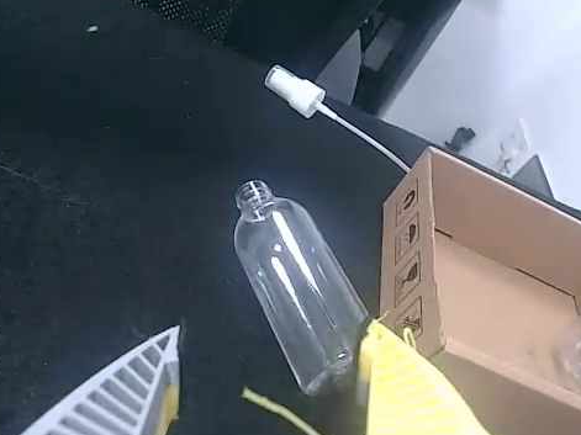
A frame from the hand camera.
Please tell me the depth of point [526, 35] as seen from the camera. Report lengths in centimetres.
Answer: ~166.1 cm
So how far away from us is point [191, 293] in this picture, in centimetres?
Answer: ~26.3 cm
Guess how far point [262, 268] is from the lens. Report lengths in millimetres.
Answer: ~259 mm
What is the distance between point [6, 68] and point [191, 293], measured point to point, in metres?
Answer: ~0.176 m
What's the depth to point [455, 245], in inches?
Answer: ~15.3 in
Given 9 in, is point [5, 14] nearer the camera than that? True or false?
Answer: False
